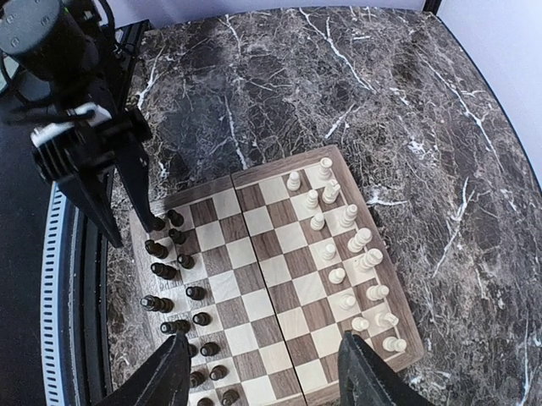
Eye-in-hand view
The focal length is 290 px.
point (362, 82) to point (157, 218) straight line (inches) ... 15
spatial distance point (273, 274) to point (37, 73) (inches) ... 12
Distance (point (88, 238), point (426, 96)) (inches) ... 23
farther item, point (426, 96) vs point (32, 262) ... point (426, 96)
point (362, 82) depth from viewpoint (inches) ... 17
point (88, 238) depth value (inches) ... 14
